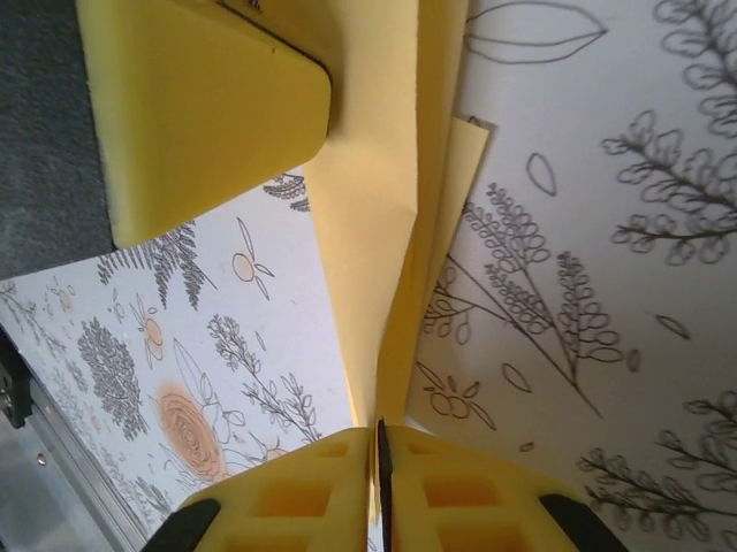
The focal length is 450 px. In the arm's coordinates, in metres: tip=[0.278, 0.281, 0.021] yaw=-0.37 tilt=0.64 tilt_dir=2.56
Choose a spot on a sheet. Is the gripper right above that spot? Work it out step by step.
Sheet: pixel (369, 230)
Where the gripper would land: (399, 425)
Offset right in the image ≈ -0.005 m
Offset up in the image ≈ 0.044 m
Image right, in the arm's axes = (cos(yaw), sin(yaw)) = (cos(-0.37), sin(-0.37)) = (0.932, -0.362)
Image up, in the arm's axes = (-sin(yaw), cos(yaw)) = (0.362, 0.932)
Move = offset right * image right + offset up * image up = -0.005 * (0.932, -0.362) + 0.044 * (0.362, 0.932) = (0.011, 0.043) m
Target = tip + move = (0.278, 0.281) + (0.011, 0.043) = (0.289, 0.324) m
Length of the move = sqrt(0.011^2 + 0.043^2) = 0.044 m
Lined up (within 0.02 m)? 0.044 >= 0.02, so no
